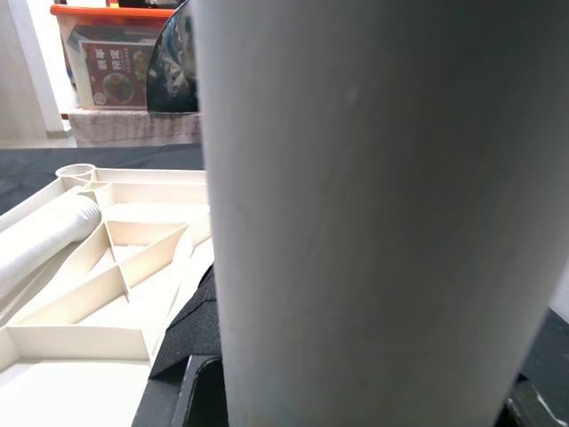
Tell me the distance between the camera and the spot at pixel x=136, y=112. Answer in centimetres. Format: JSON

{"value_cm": 97}

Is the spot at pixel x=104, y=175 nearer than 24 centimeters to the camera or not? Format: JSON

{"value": false}

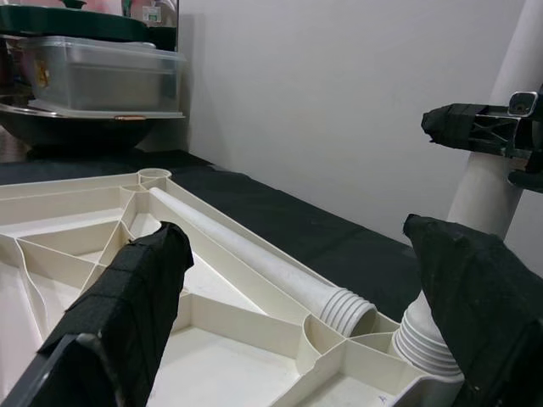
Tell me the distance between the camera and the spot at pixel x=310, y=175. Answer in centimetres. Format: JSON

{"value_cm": 63}

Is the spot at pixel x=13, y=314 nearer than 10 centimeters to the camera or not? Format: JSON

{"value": false}

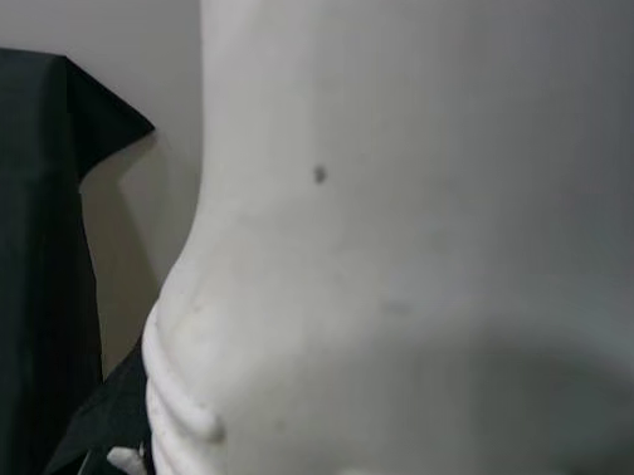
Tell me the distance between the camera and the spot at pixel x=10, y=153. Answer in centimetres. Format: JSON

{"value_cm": 35}

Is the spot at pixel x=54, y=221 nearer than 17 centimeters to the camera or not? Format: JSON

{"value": false}

